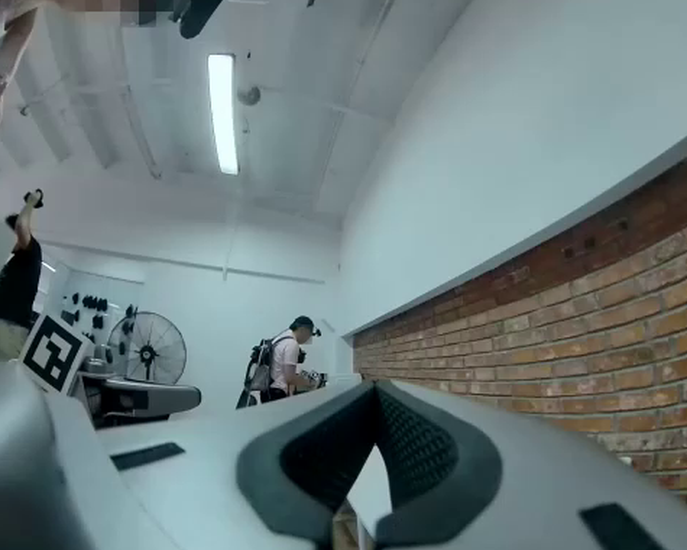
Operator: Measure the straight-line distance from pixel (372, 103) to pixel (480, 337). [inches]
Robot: Looks like 77.1 inches.
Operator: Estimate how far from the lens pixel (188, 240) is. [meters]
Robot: Somewhere near 2.614 meters.
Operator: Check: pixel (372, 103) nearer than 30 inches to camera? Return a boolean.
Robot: False
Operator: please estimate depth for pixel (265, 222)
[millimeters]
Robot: It's about 3007 millimeters away.
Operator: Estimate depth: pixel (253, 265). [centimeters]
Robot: Close to 274.2 centimeters.
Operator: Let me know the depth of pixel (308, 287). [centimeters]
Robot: Around 281.7 centimeters.
